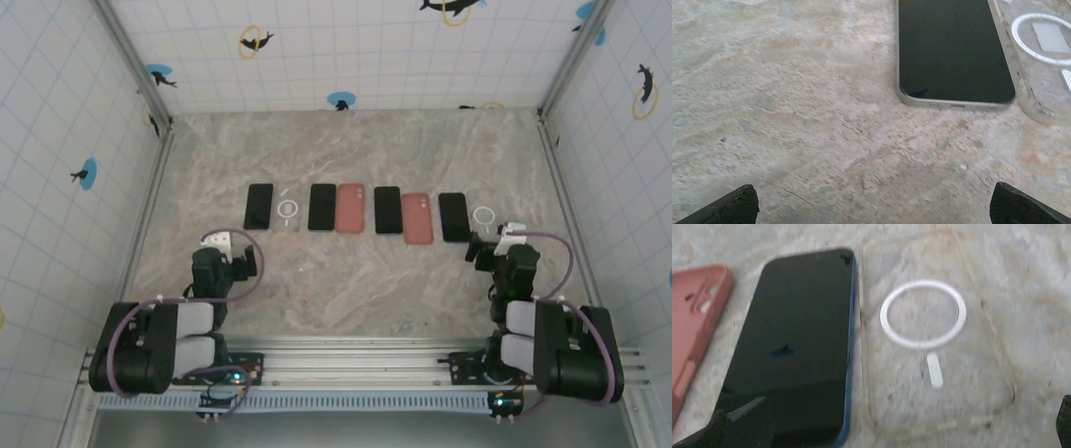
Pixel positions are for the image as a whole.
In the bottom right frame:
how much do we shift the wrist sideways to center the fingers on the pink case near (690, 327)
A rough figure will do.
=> The left/right gap between the gripper fingers and the pink case near (690, 327) measures 15cm to the left.
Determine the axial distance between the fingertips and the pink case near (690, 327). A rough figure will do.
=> For the fingertips to be even with the pink case near (690, 327), the arm must advance 10cm.
